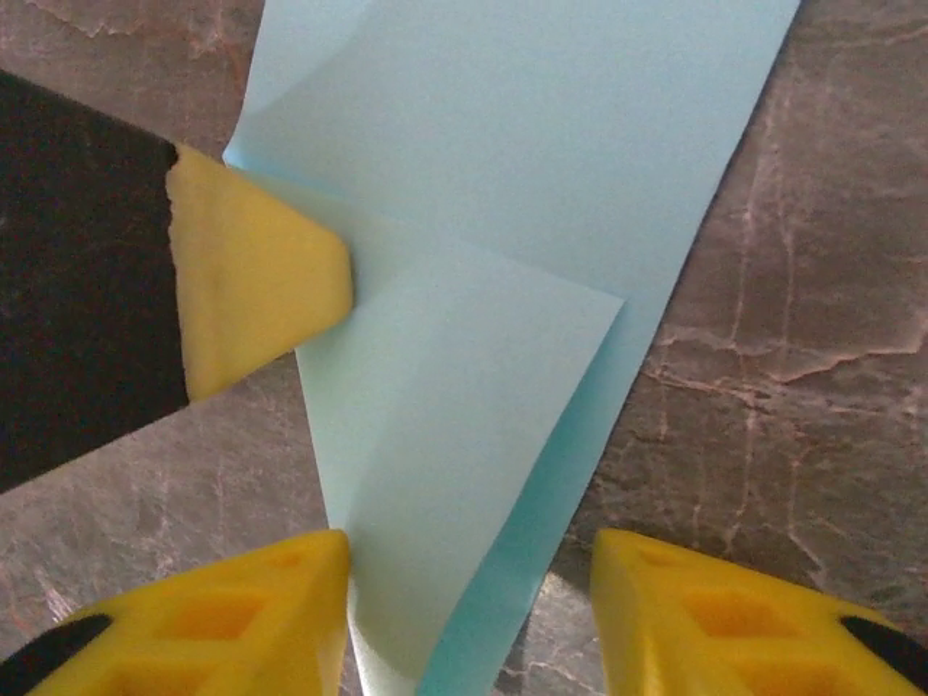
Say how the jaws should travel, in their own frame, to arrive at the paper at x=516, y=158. right by 0.7 cm, then up by 5.9 cm, then forward by 2.9 cm
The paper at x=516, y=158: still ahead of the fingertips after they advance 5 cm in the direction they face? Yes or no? no
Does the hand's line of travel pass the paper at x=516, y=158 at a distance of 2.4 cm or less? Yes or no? no
